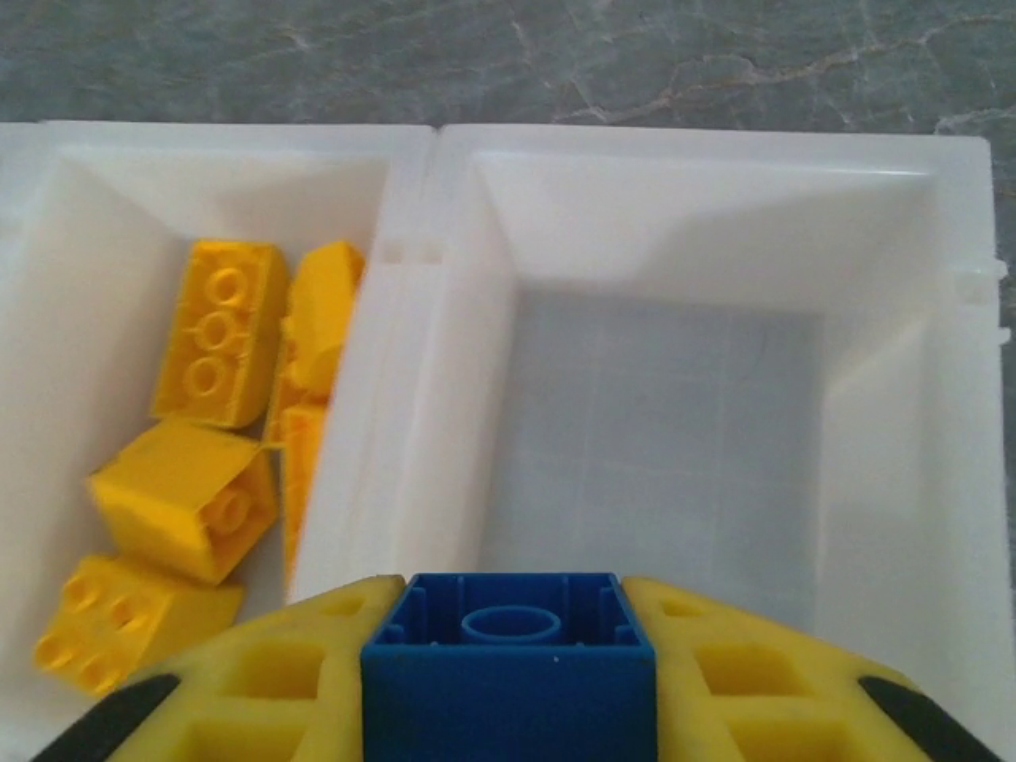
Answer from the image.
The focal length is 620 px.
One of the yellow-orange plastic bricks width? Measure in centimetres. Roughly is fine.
5 centimetres
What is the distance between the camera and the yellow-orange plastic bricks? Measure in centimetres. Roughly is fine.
19 centimetres
